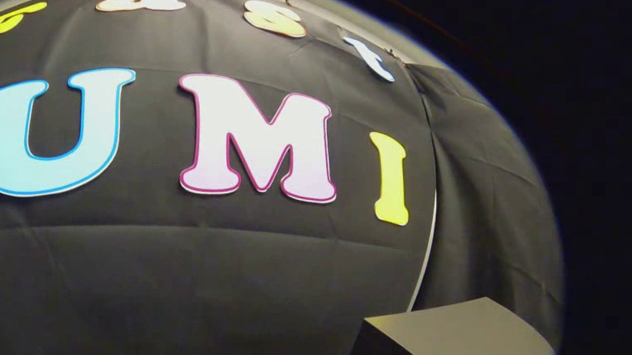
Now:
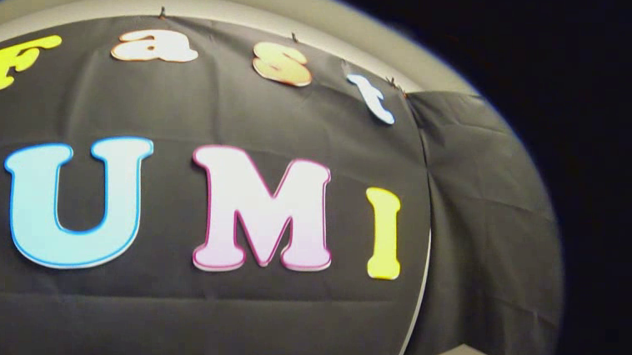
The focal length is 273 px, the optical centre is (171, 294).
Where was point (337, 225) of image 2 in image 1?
[340, 163]
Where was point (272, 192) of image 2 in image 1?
[268, 119]
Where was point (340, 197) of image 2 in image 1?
[342, 137]
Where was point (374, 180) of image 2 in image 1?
[378, 126]
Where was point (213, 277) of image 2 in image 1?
[204, 203]
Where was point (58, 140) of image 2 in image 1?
[34, 77]
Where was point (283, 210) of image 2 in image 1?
[281, 138]
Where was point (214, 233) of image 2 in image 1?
[204, 155]
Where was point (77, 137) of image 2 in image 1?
[54, 73]
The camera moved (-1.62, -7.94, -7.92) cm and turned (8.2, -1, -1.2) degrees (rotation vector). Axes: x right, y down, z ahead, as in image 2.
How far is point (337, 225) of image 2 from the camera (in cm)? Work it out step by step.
In image 1: (340, 163)
Lens distortion: too large to triangulate
Depth by eye ≈ 59.8 cm
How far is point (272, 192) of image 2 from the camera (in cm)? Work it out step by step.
In image 1: (268, 119)
Lens distortion: too large to triangulate
Depth by eye ≈ 55.8 cm
